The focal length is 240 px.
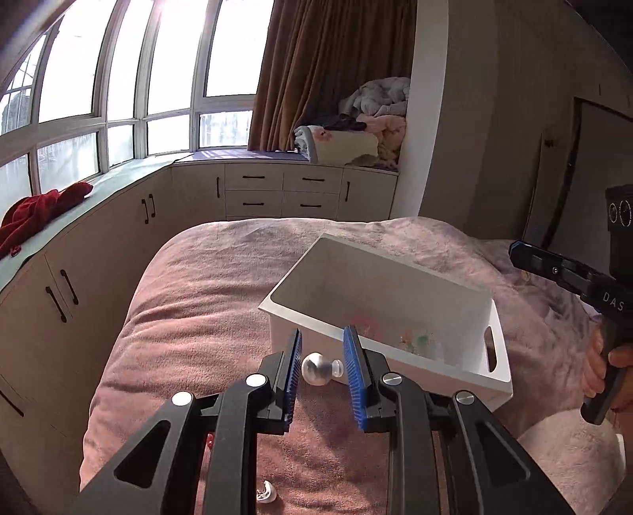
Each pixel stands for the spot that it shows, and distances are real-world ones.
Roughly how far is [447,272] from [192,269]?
51.3 centimetres

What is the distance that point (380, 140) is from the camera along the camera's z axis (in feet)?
4.455

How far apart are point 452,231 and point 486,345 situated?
1.363ft

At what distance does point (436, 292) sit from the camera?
1.104 ft

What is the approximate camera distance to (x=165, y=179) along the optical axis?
1121mm

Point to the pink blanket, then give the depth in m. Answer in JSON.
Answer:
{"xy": [205, 301], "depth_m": 0.356}

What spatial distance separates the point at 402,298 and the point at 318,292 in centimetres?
13.8

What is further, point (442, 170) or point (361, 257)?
point (442, 170)

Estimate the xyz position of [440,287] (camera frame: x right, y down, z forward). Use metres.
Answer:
(0.180, 0.020, 0.330)

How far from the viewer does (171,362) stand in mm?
262

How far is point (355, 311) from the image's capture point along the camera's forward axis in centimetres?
38.6

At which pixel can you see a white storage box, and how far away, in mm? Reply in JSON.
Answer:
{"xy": [454, 359], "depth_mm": 321}

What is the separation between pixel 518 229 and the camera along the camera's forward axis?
1507 mm

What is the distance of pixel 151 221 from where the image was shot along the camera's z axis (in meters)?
1.031

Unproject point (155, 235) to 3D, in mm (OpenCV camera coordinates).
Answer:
(-892, -208, 1095)

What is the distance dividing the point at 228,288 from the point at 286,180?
1.155 meters

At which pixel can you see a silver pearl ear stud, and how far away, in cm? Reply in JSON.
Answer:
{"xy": [318, 369], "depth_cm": 11.9}

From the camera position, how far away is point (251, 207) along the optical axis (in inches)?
56.61

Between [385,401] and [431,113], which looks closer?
[385,401]

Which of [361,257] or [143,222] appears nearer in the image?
[361,257]

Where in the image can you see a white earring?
(266, 491)
